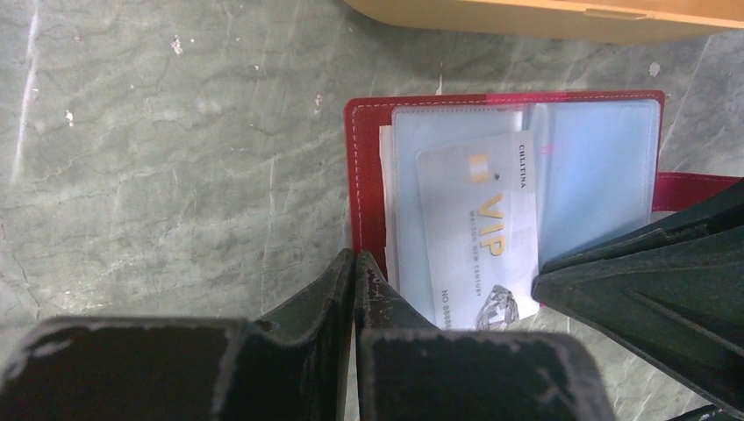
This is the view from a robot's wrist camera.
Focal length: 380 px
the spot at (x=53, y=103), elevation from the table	0 cm
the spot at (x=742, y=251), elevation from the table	7 cm
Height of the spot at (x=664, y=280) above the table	5 cm
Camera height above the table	14 cm
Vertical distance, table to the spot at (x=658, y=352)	5 cm
